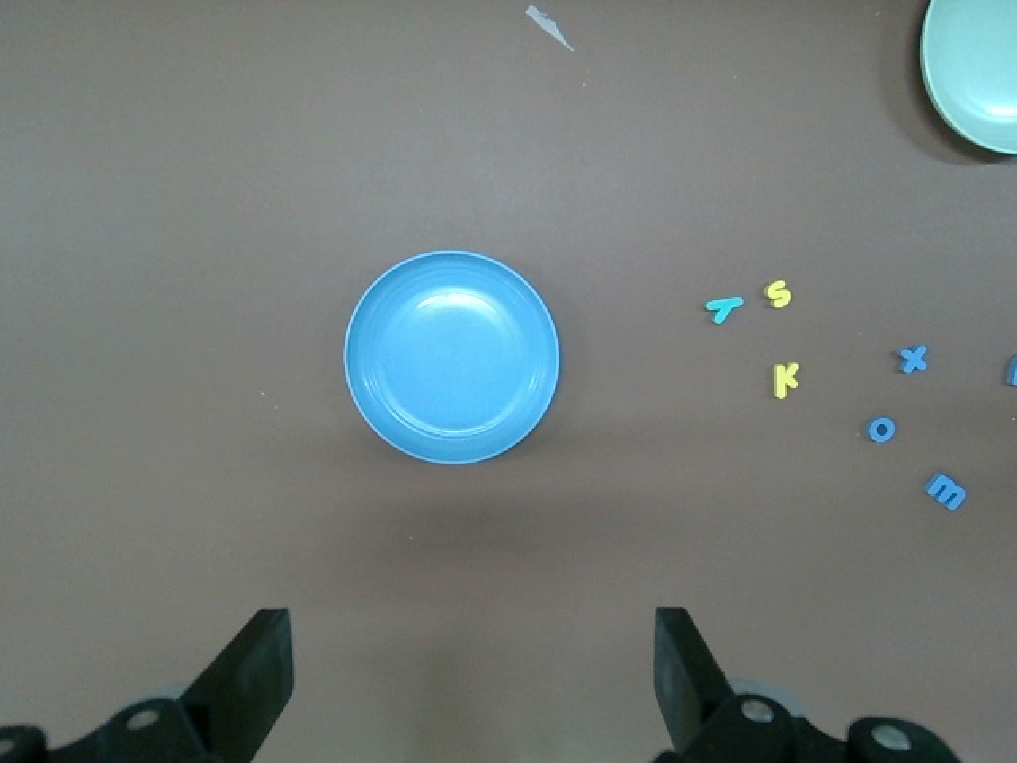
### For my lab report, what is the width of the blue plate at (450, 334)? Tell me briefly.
Somewhere near 196 mm.

